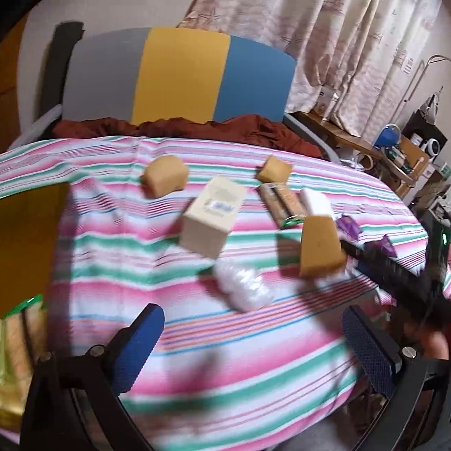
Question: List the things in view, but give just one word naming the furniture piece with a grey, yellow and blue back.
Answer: Chair

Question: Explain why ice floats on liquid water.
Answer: Ice floats because it is less dense than liquid water.

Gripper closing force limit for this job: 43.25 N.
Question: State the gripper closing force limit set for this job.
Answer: 43.25 N

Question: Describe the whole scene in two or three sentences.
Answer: A table covered with a striped cloth in pink, green and white holds several small objects, including boxy items and a crumpled white wad. Dark gripper jaws reach in from the bottom of the view, and another black gripper is at the right. Behind the table are a chair back with grey, yellow and blue sections and a patterned curtain.

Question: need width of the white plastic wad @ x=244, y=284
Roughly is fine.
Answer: 38 mm.

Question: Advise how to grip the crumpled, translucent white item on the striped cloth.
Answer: Pinch it gently from above.

